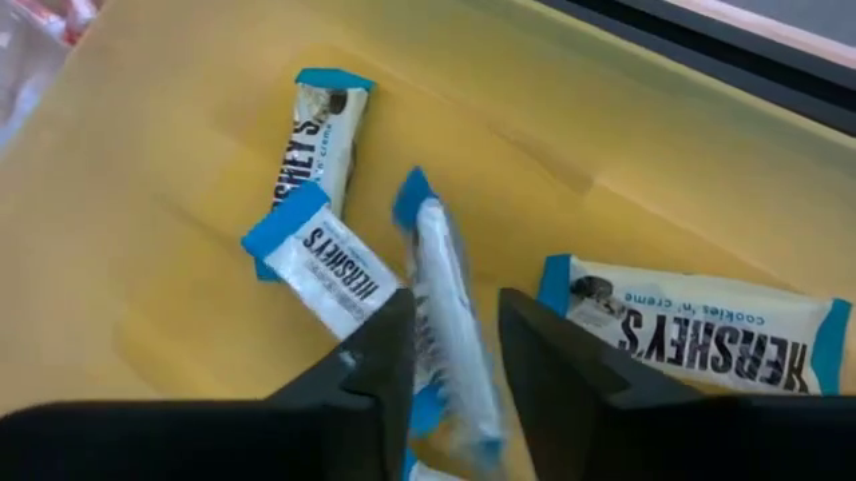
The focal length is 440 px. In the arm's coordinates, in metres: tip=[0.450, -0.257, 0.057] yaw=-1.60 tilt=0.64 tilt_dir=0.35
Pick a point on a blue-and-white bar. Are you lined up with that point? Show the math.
Blue-and-white bar: pixel (448, 321)
Where the gripper would land if lowered straight down: (481, 315)
Offset right in the picture ≈ -0.009 m
Offset up in the picture ≈ -0.002 m
Picture right, in the arm's axes = (cos(yaw), sin(yaw)) = (cos(-1.60), sin(-1.60)) = (-0.029, -1.000)
Picture up, in the arm's axes = (-sin(yaw), cos(yaw)) = (1.000, -0.029)
Move = offset right × picture right + offset up × picture up = -0.009 × (-0.029, -1.000) + (-0.002) × (1.000, -0.029) = (-0.002, 0.009) m
New position = tip + move = (0.450, -0.257) + (-0.002, 0.009) = (0.448, -0.248) m
Length of the move = √((-0.002)² + 0.009²) = 0.009 m
Lined up (within 0.02 m)? 0.009 < 0.02, so yes
